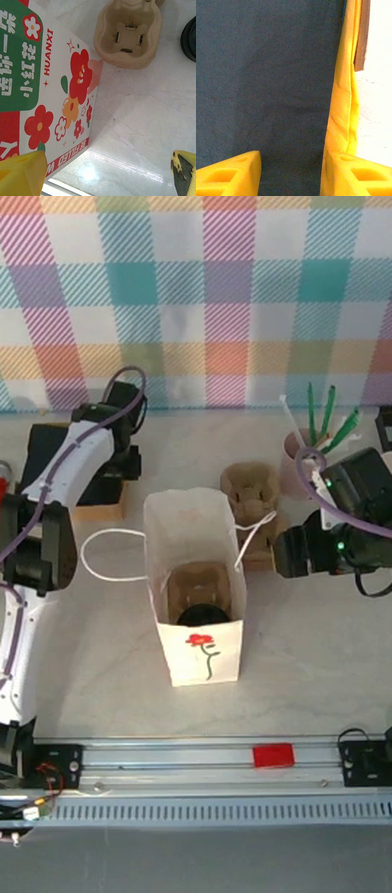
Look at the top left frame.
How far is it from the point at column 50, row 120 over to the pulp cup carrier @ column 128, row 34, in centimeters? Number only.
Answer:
21.1
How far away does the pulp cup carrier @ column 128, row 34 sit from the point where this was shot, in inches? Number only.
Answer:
11.7
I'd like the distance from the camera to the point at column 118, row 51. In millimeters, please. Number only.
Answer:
303
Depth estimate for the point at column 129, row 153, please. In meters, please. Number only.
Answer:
0.335
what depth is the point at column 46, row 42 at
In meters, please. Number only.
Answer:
0.176
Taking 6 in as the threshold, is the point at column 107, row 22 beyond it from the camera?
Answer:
yes
